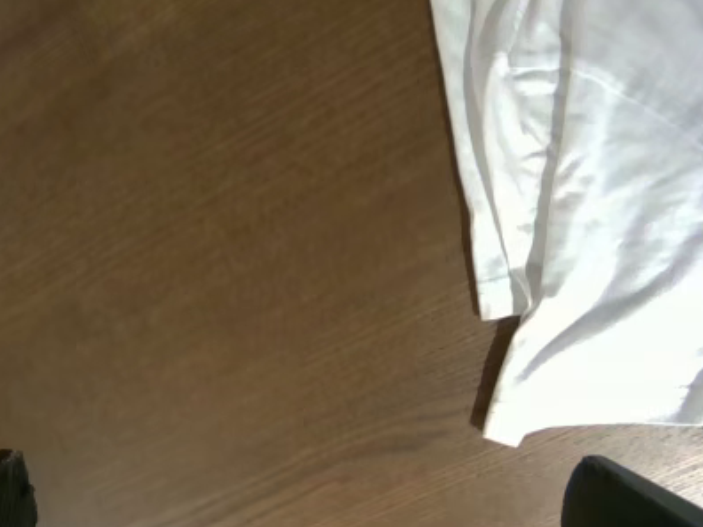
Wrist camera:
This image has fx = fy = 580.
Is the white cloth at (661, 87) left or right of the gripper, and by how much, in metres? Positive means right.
0.178
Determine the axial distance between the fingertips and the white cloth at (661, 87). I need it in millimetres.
225
